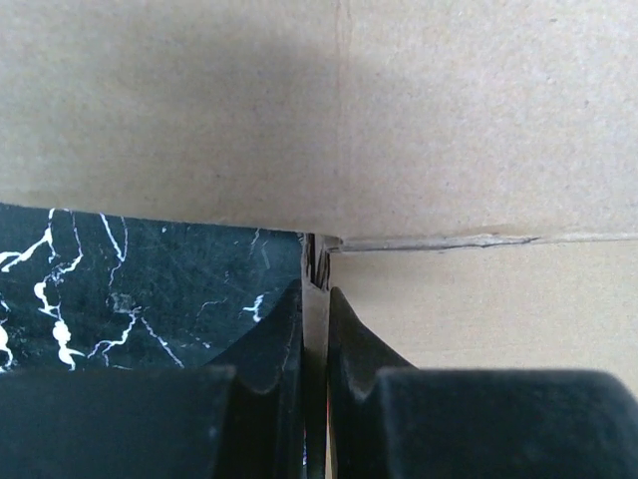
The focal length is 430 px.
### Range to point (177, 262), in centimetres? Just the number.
19.1

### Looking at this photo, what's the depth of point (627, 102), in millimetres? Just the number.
127

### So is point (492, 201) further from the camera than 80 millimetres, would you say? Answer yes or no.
yes

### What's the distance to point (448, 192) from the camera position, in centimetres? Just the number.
14.7

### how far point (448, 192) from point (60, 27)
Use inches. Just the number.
5.2

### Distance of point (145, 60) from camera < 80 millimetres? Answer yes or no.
no

